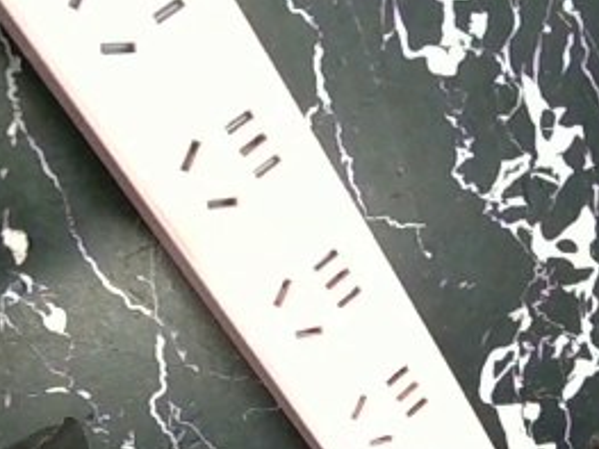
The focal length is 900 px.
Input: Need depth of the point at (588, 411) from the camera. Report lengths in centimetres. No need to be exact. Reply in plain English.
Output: From the lens, the point at (588, 411) is about 32 cm away.
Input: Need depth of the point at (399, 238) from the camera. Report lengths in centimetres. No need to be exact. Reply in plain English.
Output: From the lens, the point at (399, 238) is about 27 cm away.
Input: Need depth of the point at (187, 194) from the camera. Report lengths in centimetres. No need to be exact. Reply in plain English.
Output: From the lens, the point at (187, 194) is about 21 cm away.
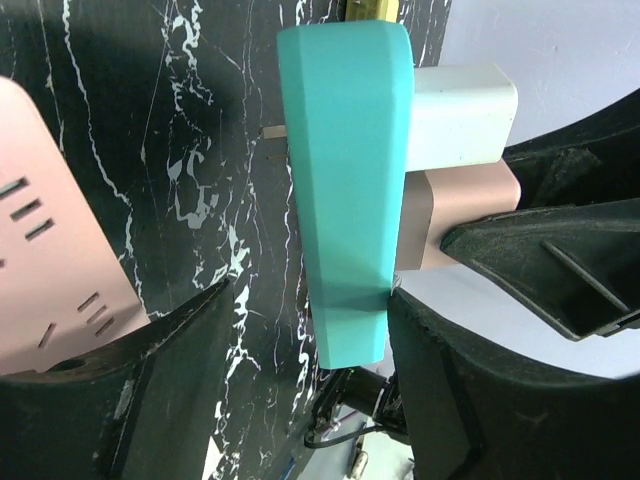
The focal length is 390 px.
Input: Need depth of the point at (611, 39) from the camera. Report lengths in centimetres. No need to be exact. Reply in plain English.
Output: From the lens, the point at (611, 39) is about 54 cm away.
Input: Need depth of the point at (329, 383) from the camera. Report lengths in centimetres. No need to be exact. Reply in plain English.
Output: From the lens, the point at (329, 383) is about 54 cm away.
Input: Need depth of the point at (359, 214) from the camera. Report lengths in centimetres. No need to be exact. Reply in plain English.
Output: From the lens, the point at (359, 214) is about 11 cm away.
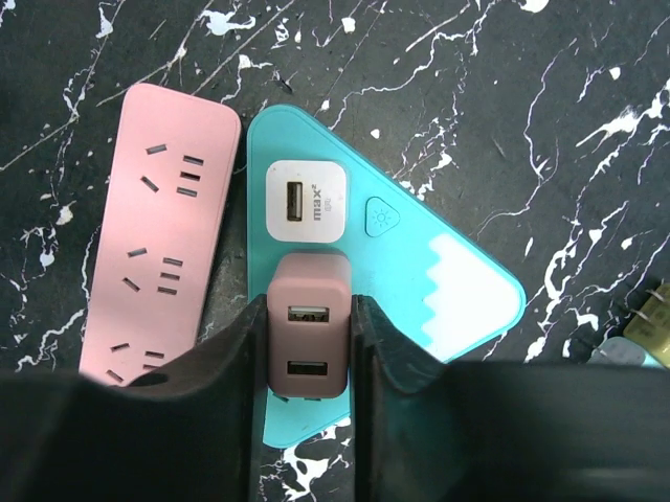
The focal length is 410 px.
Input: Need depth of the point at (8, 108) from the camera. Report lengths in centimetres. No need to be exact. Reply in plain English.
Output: From the lens, the point at (8, 108) is about 17 cm away.
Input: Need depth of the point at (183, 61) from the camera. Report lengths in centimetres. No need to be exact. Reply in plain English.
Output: From the lens, the point at (183, 61) is about 18 cm away.
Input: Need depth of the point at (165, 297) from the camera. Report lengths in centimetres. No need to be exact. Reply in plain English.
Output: From the lens, the point at (165, 297) is about 17 cm away.
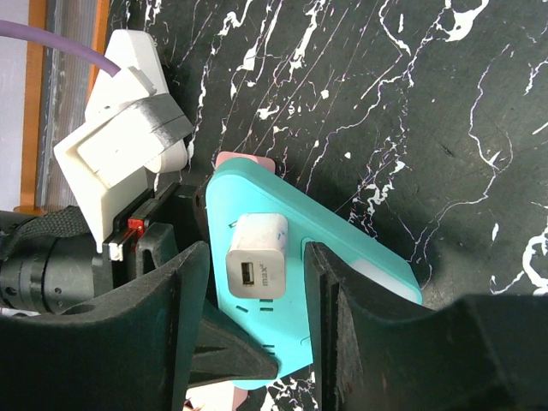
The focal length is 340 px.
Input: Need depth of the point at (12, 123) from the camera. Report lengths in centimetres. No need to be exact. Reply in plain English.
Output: From the lens, the point at (12, 123) is about 56 cm away.
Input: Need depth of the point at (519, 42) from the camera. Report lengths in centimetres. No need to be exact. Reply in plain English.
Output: From the lens, the point at (519, 42) is about 18 cm away.
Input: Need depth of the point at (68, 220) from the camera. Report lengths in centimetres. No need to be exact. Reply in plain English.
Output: From the lens, the point at (68, 220) is about 19 cm away.
